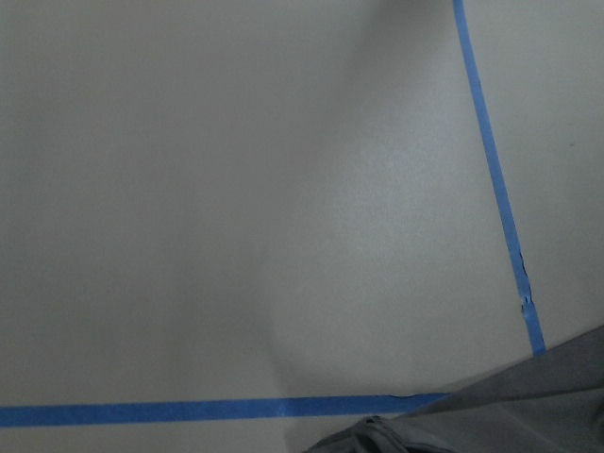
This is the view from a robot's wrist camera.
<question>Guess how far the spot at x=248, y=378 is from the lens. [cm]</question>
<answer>Roughly 24.8 centimeters from the viewpoint.</answer>
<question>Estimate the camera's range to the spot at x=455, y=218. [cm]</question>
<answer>It's roughly 30.8 centimeters from the lens.</answer>
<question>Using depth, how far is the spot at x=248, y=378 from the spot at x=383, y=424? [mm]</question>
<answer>Roughly 80 millimeters.</answer>
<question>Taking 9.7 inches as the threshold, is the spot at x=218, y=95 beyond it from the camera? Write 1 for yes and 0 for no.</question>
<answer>1</answer>
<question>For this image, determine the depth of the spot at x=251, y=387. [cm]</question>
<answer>24.7 centimeters from the camera.</answer>
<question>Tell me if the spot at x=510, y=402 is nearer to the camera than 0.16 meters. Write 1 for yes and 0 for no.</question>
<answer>0</answer>
